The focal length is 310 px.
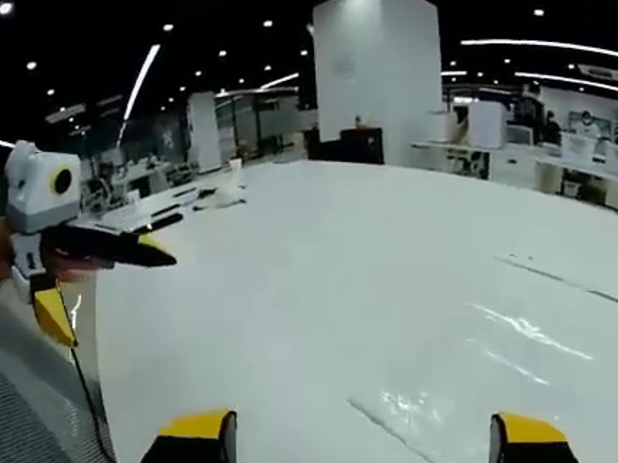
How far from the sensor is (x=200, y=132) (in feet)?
19.627

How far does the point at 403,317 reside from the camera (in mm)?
335

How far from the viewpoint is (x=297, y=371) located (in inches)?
10.93

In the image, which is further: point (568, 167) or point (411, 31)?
point (411, 31)

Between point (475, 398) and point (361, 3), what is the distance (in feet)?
10.232

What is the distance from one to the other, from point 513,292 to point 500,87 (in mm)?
6182

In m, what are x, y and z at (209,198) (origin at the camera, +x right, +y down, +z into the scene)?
(-0.367, -0.123, 1.075)

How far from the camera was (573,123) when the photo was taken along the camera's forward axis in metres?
4.040

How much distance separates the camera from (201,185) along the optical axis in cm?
137.6

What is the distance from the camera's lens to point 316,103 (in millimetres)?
3331

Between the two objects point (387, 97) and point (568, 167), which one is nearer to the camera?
point (568, 167)

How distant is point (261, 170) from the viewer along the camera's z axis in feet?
5.309

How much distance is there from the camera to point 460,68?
15.890 feet

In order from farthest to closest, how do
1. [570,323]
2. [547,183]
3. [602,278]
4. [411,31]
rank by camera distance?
[411,31] → [547,183] → [602,278] → [570,323]

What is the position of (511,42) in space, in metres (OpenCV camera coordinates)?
(2.871, -3.057, 3.245)

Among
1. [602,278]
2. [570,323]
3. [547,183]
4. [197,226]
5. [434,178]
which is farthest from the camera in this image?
[547,183]

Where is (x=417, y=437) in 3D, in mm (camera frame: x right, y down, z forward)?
(79, 159, 186)

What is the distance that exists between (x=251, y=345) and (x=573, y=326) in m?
0.392

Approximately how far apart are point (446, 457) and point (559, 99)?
6793mm

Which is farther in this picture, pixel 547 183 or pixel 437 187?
pixel 547 183

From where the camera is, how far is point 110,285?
51.4 centimetres

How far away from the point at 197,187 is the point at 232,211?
0.598 metres

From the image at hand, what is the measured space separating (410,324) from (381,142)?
239.1 centimetres
